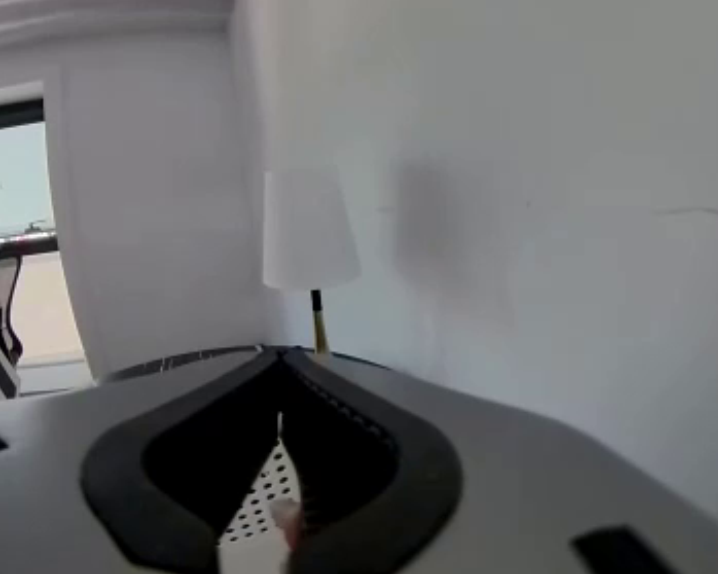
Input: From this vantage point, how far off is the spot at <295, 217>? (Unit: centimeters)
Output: 42.4 centimeters
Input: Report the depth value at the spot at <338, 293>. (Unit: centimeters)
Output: 77.8 centimeters
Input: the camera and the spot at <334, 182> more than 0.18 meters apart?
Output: yes
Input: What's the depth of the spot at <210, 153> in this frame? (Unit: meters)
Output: 1.378 meters
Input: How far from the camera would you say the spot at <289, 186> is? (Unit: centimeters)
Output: 41.3 centimeters
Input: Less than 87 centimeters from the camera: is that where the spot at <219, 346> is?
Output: no
